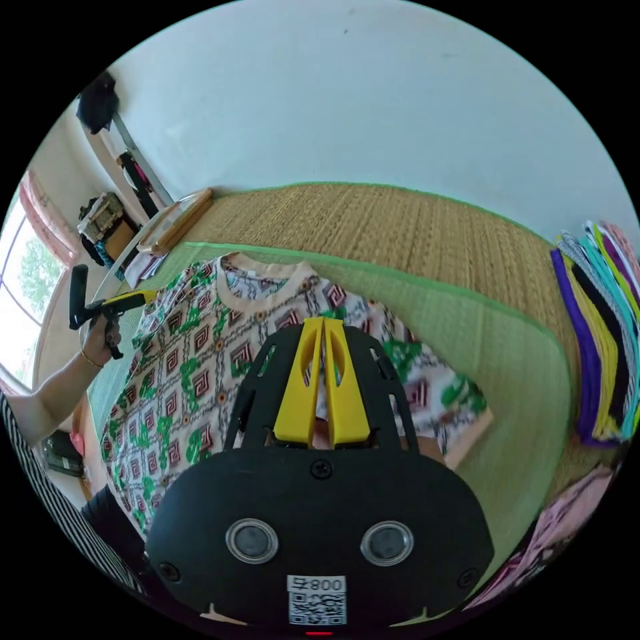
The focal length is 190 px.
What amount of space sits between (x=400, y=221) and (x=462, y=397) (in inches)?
13.21

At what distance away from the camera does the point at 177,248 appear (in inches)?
21.00

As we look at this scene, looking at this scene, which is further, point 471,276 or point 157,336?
point 157,336

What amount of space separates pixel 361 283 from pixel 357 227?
146 mm

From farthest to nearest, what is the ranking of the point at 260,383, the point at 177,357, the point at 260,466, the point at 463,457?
the point at 177,357, the point at 463,457, the point at 260,383, the point at 260,466

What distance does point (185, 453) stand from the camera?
220 millimetres

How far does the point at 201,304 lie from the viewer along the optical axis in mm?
353

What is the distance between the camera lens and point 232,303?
0.331 metres

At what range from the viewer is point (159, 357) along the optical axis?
327 mm

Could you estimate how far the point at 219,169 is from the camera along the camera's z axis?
52.5cm

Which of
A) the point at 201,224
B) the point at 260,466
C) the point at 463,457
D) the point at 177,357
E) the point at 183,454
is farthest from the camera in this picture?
the point at 201,224

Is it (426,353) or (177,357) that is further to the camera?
(177,357)

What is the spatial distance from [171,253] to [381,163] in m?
0.756

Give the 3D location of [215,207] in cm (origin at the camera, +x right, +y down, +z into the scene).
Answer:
(-42.7, -47.3, 59.7)

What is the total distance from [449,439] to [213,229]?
0.753 m

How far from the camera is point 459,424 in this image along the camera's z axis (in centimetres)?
16.4

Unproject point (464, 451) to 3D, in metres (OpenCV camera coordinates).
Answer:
(0.165, 0.146, 0.148)

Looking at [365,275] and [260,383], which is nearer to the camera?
[260,383]

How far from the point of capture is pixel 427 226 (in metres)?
0.313

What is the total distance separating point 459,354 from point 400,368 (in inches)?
3.37

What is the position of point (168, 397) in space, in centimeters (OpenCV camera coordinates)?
(-30.0, 14.1, 27.7)

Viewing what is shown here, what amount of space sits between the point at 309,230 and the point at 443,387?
14.77 inches

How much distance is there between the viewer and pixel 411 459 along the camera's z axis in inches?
1.79
